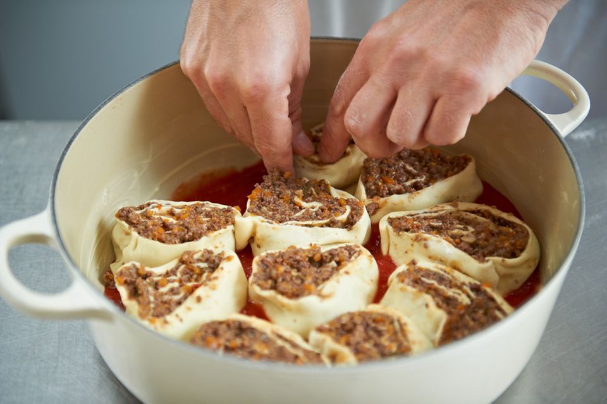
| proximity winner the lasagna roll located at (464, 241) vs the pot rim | the pot rim |
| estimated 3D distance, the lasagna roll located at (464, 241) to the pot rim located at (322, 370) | 0.188 meters |
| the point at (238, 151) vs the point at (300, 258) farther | the point at (238, 151) |
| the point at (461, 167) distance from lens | 0.672 meters |
